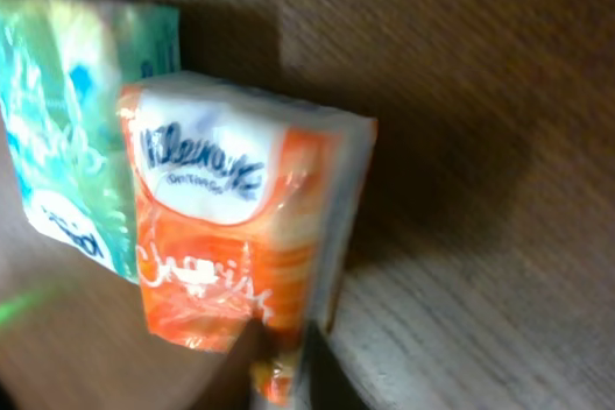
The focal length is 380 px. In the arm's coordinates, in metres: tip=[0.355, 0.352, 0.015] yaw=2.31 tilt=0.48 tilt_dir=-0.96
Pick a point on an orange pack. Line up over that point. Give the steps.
Orange pack: pixel (251, 158)
Spot straight below the gripper: (278, 337)
Error right in the image ≈ -0.002 m
Error up in the image ≈ 0.047 m
Image right, in the arm's axes = (cos(yaw), sin(yaw)) = (cos(2.31), sin(2.31)) = (-0.674, 0.739)
Image up, in the arm's axes = (-sin(yaw), cos(yaw)) = (-0.739, -0.674)
Move = error right × image right + error up × image up = -0.002 × (-0.674, 0.739) + 0.047 × (-0.739, -0.674) = (-0.033, -0.033) m
New position = tip + move = (0.355, 0.352) + (-0.033, -0.033) = (0.322, 0.319) m
Distance to move = √((-0.033)² + (-0.033)²) = 0.047 m
Lined up to begin with (within 0.02 m)? 0.047 ≥ 0.02, so no
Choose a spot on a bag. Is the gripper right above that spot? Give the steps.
Bag: pixel (71, 47)
Spot straight below the gripper: (278, 337)
Error right in the image ≈ -0.053 m
Error up in the image ≈ 0.067 m
Image right, in the arm's axes = (cos(yaw), sin(yaw)) = (cos(2.31), sin(2.31)) = (-0.674, 0.739)
Image up, in the arm's axes = (-sin(yaw), cos(yaw)) = (-0.739, -0.674)
Move = error right × image right + error up × image up = -0.053 × (-0.674, 0.739) + 0.067 × (-0.739, -0.674) = (-0.014, -0.084) m
New position = tip + move = (0.355, 0.352) + (-0.014, -0.084) = (0.341, 0.268) m
Distance to move = √((-0.014)² + (-0.084)²) = 0.085 m
Lined up (within 0.02 m)? 0.085 ≥ 0.02, so no
